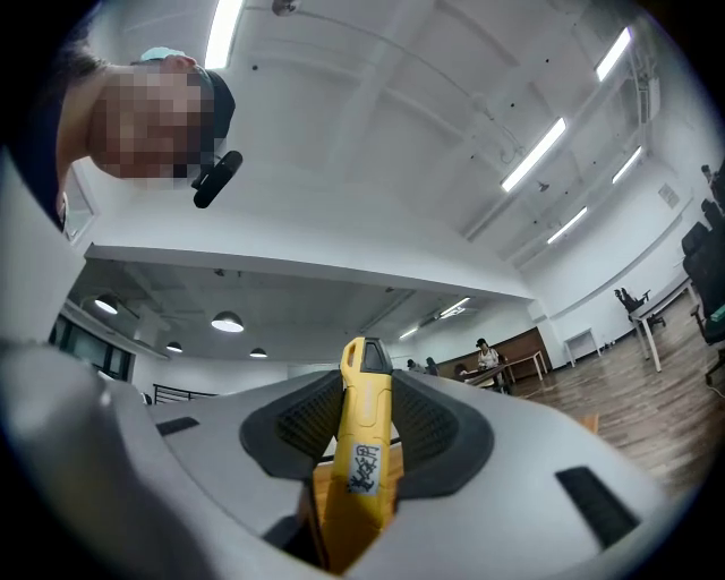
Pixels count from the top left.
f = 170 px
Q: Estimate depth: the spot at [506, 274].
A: It's 3667 mm away.
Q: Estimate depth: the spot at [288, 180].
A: It's 2118 mm away.
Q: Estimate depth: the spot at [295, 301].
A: It's 5194 mm away.
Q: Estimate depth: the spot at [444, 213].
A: It's 3110 mm away.
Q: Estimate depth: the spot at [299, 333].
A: It's 6798 mm away.
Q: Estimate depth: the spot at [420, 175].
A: It's 2462 mm away.
